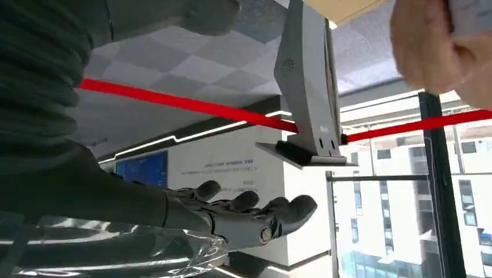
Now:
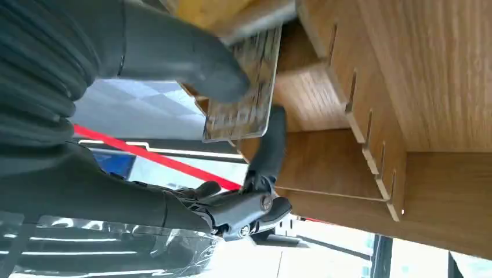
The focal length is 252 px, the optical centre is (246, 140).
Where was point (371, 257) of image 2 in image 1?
[428, 177]
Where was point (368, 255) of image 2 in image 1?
[424, 175]
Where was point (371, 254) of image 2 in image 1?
[427, 173]
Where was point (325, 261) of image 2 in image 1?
[378, 195]
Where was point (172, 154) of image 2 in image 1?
[197, 138]
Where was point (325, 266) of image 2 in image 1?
[380, 200]
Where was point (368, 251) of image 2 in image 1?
[421, 173]
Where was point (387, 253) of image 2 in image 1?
[443, 168]
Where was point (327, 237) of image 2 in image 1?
[374, 172]
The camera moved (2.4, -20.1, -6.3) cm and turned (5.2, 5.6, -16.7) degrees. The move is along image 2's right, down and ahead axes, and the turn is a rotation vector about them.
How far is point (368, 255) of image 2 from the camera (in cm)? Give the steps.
In image 1: (424, 175)
Lens distortion: small
Corrected for the turn = (424, 175) rotated by (-5.2, -5.6, 16.7) degrees = (374, 241)
Disparity in y = 241 - 255 = -14 px
Pixels from centre = 241 - 140 = 101 px
Depth = (focal length * move down - pixels from centre * move ahead) / disparity = (252 * (-20.1) - 101 * (-6.3)) / (-14) = (-5065.2 - (-636.3)) / (-14) = -4428.9 / (-14) = 316.3 cm
